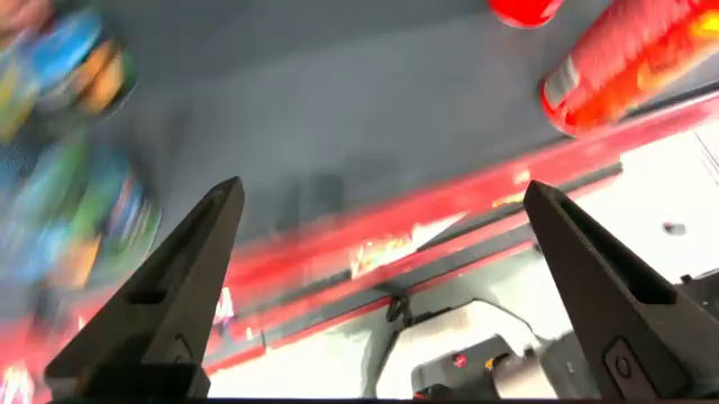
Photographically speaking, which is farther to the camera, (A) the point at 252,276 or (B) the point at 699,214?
(B) the point at 699,214

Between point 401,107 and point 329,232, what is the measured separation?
117 mm

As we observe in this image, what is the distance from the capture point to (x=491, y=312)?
3.238 ft

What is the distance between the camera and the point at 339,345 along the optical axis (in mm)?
1049

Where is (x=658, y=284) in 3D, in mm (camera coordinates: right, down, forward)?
(69, 17, 84)

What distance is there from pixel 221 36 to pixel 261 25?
1.32 inches

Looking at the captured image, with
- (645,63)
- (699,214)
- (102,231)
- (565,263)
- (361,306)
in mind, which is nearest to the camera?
(565,263)

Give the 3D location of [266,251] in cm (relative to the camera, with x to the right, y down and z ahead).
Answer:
(-6.2, 2.9, 25.0)

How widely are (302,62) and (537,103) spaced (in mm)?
198

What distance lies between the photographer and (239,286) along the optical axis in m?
0.264

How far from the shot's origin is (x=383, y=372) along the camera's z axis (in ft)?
3.029

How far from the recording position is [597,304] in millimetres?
90

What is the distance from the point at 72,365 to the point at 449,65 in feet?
1.036

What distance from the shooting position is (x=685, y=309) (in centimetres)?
7.8

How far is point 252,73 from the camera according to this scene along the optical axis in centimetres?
29.1

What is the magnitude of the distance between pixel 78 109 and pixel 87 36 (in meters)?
0.063

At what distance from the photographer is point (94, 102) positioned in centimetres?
25.8

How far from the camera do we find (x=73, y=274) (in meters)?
0.221

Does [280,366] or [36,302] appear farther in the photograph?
[280,366]

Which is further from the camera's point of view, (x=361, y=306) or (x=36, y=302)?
(x=361, y=306)

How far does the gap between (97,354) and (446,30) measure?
0.340 m

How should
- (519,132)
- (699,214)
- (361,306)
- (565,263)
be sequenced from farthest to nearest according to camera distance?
1. (699,214)
2. (361,306)
3. (519,132)
4. (565,263)

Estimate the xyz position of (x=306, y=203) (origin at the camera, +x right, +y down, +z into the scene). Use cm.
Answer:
(-3.6, -0.3, 25.8)
